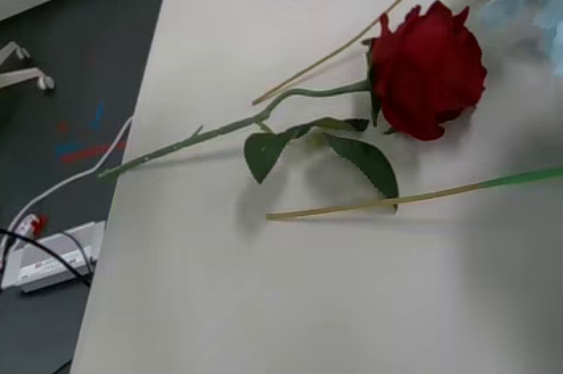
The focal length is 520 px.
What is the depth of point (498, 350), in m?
0.25
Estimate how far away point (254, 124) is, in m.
0.41
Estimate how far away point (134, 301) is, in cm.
35.7
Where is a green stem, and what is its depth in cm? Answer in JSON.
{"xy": [271, 106], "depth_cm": 41.0}
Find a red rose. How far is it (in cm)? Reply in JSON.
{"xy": [417, 77], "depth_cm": 30.1}
